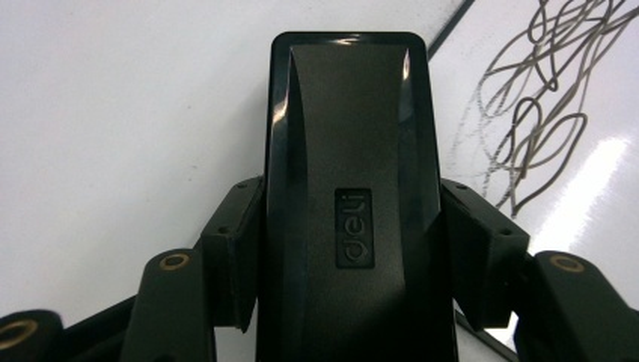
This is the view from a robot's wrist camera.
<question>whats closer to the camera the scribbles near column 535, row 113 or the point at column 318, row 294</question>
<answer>The point at column 318, row 294, I think.</answer>
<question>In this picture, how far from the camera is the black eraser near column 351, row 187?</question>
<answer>Roughly 79mm.</answer>
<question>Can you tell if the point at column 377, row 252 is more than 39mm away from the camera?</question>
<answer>Yep</answer>
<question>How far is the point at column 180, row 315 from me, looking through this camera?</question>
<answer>The camera is 50mm from the point at column 180, row 315.</answer>
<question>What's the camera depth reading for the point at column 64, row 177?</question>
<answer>Close to 140mm.</answer>
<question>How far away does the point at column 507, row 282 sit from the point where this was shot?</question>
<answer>Roughly 65mm.</answer>
